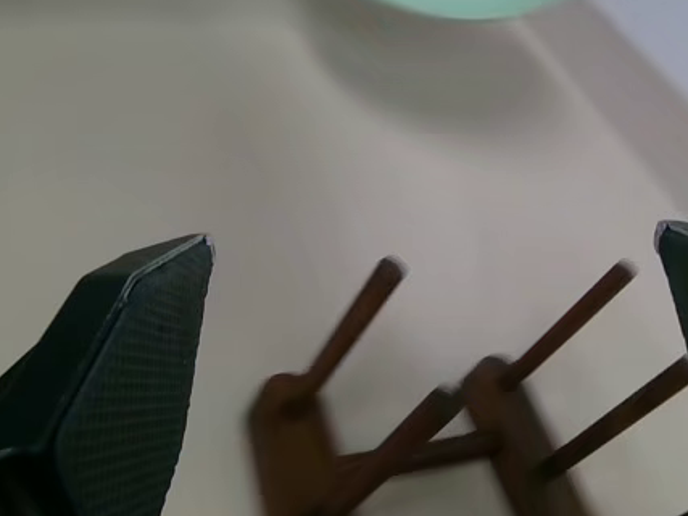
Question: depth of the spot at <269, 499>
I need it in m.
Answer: 0.205 meters

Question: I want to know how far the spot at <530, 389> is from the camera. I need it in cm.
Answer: 27.3 centimeters

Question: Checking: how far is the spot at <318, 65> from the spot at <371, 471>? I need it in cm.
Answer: 25.9 centimeters

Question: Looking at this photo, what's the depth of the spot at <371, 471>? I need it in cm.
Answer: 16.8 centimeters

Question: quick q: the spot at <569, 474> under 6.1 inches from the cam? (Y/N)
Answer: N

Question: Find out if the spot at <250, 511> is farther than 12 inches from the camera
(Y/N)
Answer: N

